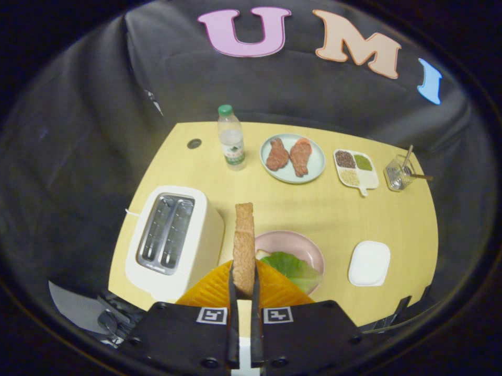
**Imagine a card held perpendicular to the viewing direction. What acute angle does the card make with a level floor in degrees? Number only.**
30

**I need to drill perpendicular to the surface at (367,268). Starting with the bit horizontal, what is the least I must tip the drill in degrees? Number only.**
87

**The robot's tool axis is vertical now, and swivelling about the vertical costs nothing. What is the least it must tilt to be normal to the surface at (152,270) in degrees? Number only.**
15

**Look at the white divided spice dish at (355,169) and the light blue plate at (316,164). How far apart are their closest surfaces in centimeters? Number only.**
4.4

